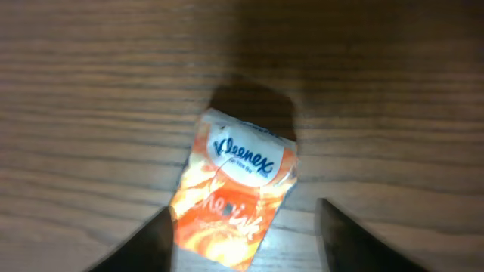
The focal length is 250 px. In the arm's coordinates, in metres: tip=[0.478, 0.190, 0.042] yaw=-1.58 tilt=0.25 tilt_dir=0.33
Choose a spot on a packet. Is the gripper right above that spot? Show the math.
Packet: pixel (237, 180)
Where the gripper would land: (242, 205)
Offset right in the image: about -0.002 m
Offset up in the image: about 0.012 m
Image right, in the arm's axes = (cos(yaw), sin(yaw)) = (cos(-1.58), sin(-1.58)) = (-0.009, -1.000)
Image up, in the arm's axes = (-sin(yaw), cos(yaw)) = (1.000, -0.009)
Move = offset right * image right + offset up * image up = -0.002 * (-0.009, -1.000) + 0.012 * (1.000, -0.009) = (0.012, 0.002) m
Target = tip + move = (0.478, 0.190) + (0.012, 0.002) = (0.490, 0.192) m
Distance to move = sqrt(0.012^2 + 0.002^2) = 0.012 m
Lined up (within 0.02 m)? 0.012 < 0.02, so yes
